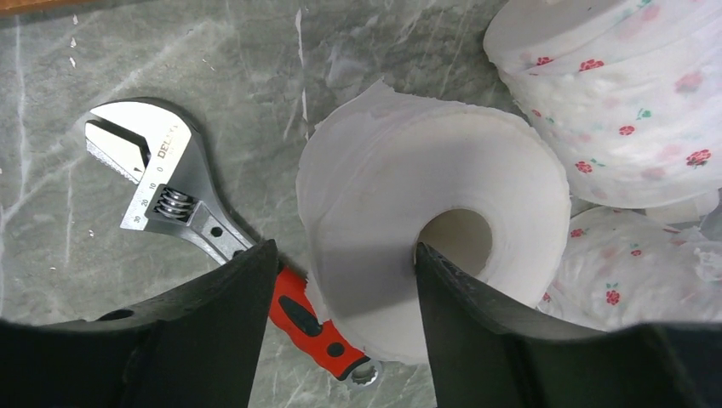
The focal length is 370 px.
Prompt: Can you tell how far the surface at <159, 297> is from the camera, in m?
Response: ~0.089 m

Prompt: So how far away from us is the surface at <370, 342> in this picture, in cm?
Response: ~15.1 cm

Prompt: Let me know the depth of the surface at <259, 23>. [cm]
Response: ~19.2 cm

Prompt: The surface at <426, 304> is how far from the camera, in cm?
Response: ~12.0 cm

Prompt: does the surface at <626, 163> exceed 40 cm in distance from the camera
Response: no

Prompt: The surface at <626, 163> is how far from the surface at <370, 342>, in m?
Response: ~0.155 m

